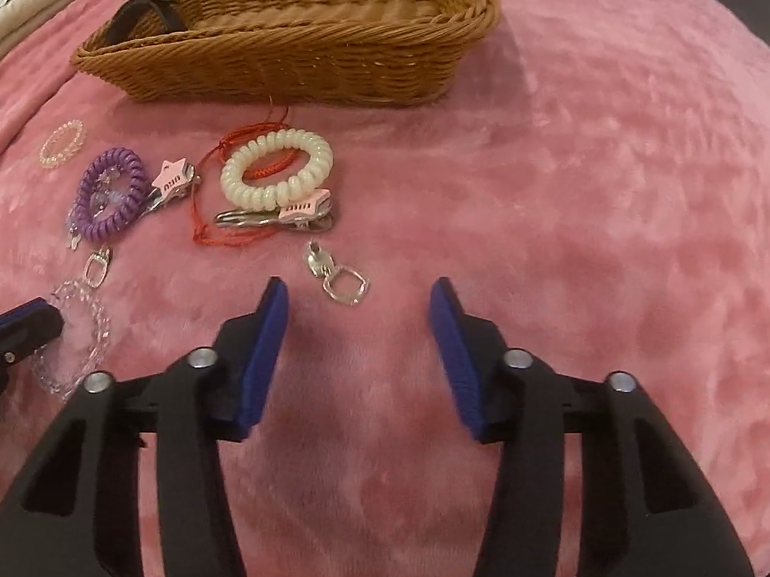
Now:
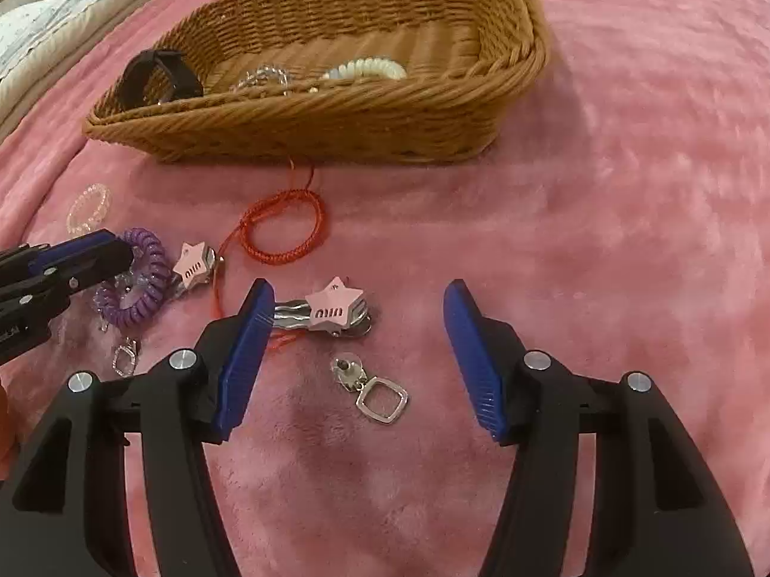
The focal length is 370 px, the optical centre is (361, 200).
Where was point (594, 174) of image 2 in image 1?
[531, 123]
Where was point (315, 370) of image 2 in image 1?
[286, 261]
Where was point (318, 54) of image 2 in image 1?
[294, 16]
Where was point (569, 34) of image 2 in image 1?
[520, 20]
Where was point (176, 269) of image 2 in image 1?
[155, 183]
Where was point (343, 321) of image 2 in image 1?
[311, 211]
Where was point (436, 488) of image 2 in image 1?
[400, 365]
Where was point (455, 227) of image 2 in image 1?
[410, 151]
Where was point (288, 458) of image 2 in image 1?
hidden
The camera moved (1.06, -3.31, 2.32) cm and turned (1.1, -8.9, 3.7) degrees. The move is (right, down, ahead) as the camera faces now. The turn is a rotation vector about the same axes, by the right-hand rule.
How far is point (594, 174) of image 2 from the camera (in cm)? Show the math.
In image 1: (531, 123)
Lens distortion: too large to triangulate
Depth by eye ≈ 14.1 cm
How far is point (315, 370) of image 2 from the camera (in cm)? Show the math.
In image 1: (286, 261)
Lens distortion: too large to triangulate
Depth by eye ≈ 12.2 cm
